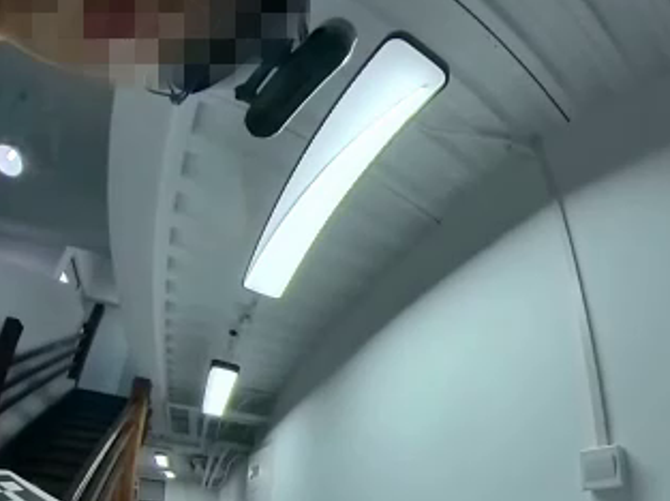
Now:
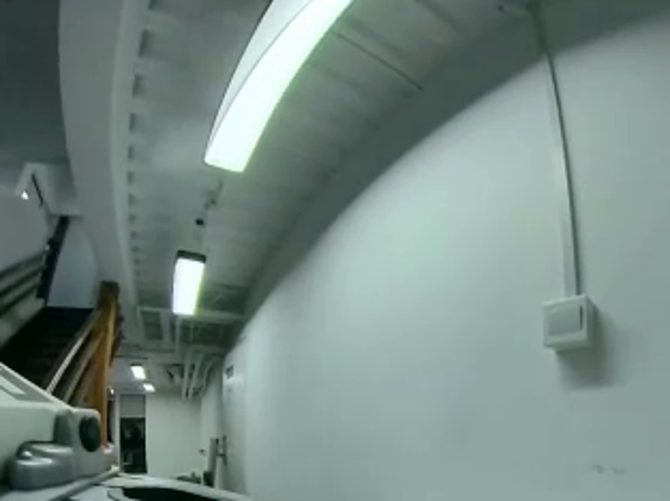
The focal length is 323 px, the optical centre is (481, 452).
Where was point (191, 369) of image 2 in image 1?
[214, 461]
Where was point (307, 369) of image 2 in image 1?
[338, 483]
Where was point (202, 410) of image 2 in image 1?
[221, 500]
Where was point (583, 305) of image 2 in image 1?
[615, 453]
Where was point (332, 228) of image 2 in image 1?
[362, 349]
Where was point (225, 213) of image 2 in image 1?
[258, 326]
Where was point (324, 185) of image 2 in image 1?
[351, 305]
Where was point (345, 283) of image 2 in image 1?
[377, 406]
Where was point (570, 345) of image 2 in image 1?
[605, 488]
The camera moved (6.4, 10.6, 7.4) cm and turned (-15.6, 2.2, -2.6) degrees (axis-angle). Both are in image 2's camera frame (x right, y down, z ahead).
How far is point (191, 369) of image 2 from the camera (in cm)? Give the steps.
Match in image 1: (214, 461)
Lens distortion: too large to triangulate
Depth: about 365.7 cm
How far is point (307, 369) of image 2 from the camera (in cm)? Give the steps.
Match in image 1: (338, 483)
Lens distortion: too large to triangulate
Depth: about 144.6 cm
